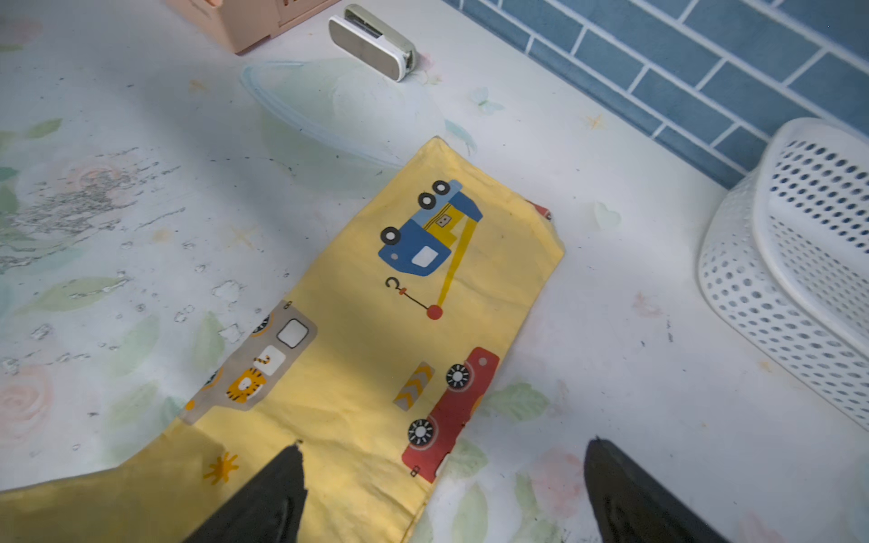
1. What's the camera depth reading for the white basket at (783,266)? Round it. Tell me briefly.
Looks like 25 cm.
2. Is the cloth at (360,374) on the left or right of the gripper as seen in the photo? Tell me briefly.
Left, judging by the image.
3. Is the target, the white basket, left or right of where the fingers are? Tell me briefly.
It's right for the white basket.
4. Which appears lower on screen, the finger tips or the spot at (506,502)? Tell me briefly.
The spot at (506,502) is lower in the image.
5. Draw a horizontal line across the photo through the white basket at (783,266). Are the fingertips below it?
Yes.
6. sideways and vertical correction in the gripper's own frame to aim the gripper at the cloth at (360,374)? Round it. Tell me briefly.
Move the gripper 7 cm left and 9 cm down.
